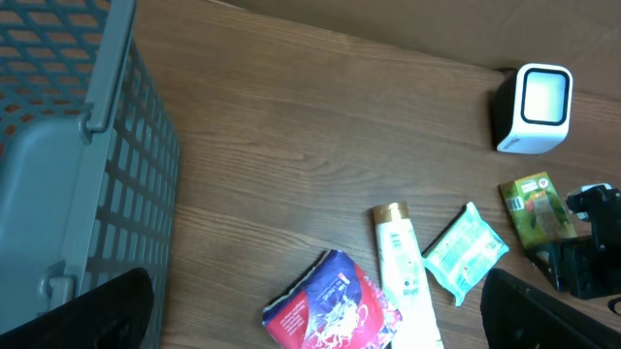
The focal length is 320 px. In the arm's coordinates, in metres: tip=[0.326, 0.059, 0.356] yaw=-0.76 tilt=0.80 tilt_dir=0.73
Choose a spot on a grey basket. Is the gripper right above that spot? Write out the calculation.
Grey basket: at (89, 143)
Where the gripper would land: (287, 285)
Error right in the picture ≈ -0.135 m
Error up in the picture ≈ 0.084 m
Picture right, in the arm's axes = (cos(yaw), sin(yaw)) = (cos(-0.76), sin(-0.76)) = (0.725, -0.689)
Picture up, in the arm's axes = (-sin(yaw), cos(yaw)) = (0.689, 0.725)
Move = error right × picture right + error up × picture up = -0.135 × (0.725, -0.689) + 0.084 × (0.689, 0.725) = (-0.040, 0.154) m
New position = tip + move = (0.326, 0.059) + (-0.040, 0.154) = (0.286, 0.213) m
Length of the move = √((-0.040)² + 0.154²) = 0.159 m
Lined up (within 0.02 m)? 0.159 ≥ 0.02, so no
